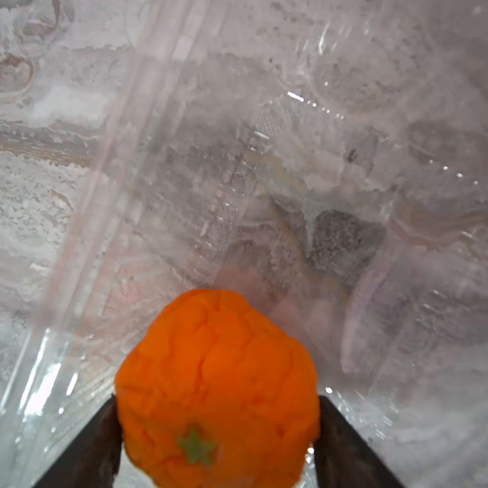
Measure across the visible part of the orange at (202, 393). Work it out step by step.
Actual span ≈ 5.4 cm
Endpoints: (139, 343), (301, 473)
Span in the image = √((301 − 139)² + (473 − 343)²) = 208 px
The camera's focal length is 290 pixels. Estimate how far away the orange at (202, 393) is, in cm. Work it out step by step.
Depth = focal length × actual span ÷ span in the image = 290 × 5.4 ÷ 208 = 7.5 cm
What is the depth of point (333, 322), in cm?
12.0
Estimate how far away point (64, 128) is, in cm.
12.9
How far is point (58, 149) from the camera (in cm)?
13.0
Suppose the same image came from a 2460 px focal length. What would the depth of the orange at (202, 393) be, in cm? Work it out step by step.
Depth = focal length × actual span ÷ span in the image = 2460 × 5.4 ÷ 208 = 63.9 cm
